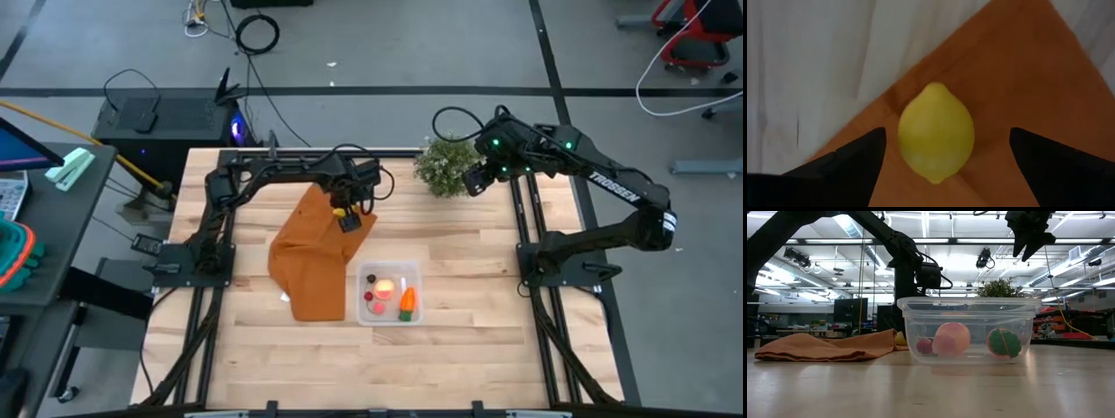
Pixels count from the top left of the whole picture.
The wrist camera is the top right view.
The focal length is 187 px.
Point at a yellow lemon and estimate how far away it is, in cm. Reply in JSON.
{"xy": [936, 132], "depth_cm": 9.1}
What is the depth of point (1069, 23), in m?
0.10
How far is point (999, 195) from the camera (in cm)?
13.9
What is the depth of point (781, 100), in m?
0.13
